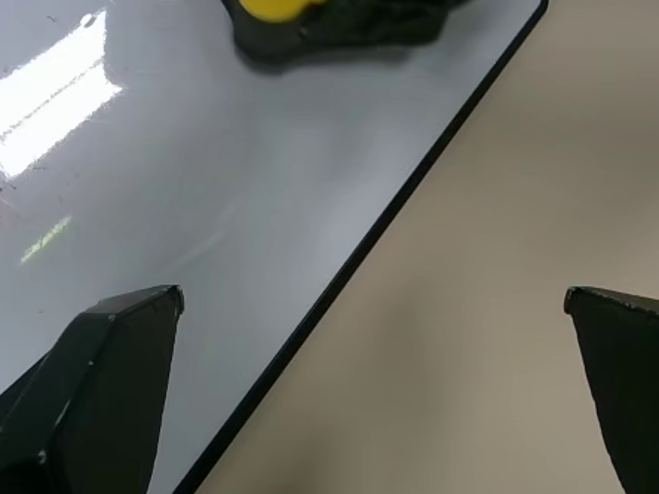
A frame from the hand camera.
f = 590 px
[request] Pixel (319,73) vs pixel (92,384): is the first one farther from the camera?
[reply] Yes.
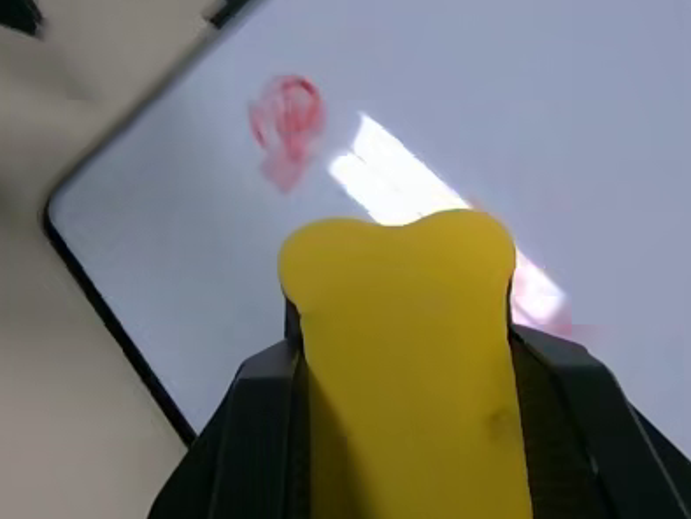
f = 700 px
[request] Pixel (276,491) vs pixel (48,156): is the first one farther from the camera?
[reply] No.
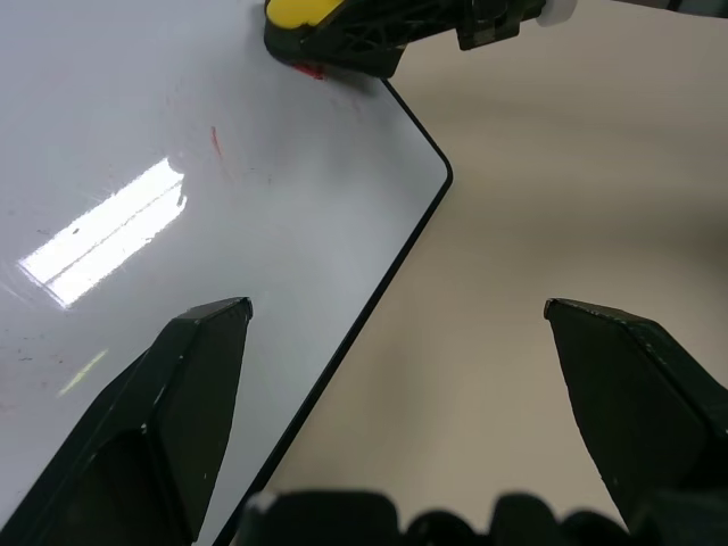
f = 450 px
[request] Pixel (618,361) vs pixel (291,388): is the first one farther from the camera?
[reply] No.
